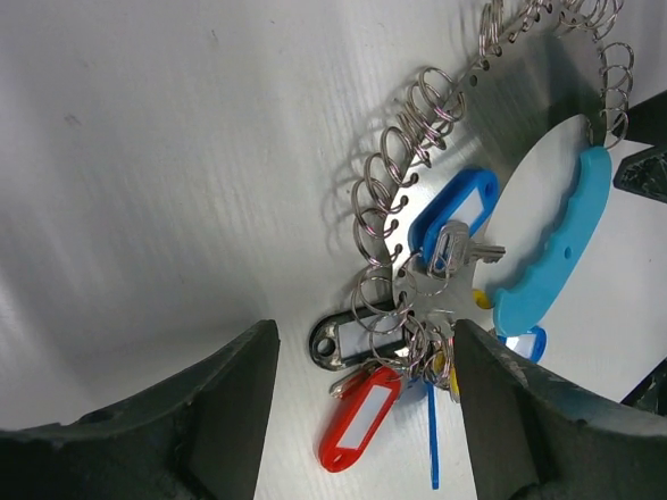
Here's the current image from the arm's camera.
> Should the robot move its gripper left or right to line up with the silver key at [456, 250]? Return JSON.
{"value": "right"}
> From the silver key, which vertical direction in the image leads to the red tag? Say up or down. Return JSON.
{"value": "down"}
